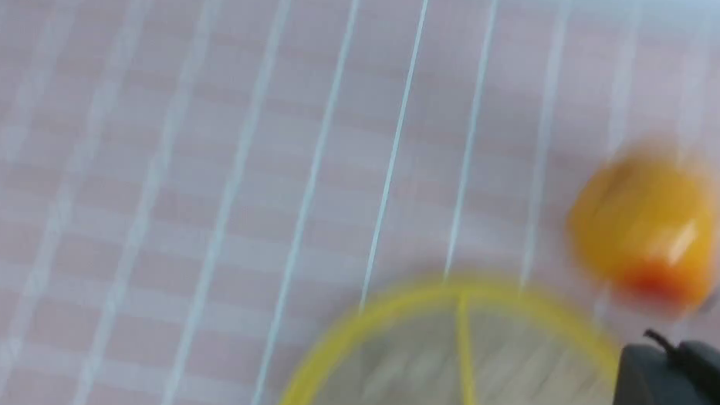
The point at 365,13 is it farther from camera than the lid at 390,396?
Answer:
yes
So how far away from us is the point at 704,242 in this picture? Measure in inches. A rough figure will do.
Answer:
16 inches
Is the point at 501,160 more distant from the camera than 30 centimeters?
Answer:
yes
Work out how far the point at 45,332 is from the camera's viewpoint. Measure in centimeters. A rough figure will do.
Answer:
45 centimeters
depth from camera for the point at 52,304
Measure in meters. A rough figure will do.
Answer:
0.45 meters
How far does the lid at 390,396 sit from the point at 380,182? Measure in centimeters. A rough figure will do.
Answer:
16 centimeters
